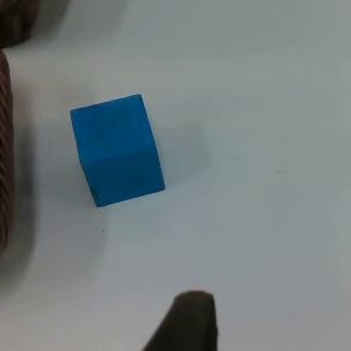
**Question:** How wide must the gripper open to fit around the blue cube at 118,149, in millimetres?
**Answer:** roughly 48mm

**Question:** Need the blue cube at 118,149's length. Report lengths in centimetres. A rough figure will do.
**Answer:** roughly 7cm

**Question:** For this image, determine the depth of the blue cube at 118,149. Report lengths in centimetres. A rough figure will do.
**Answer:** roughly 44cm

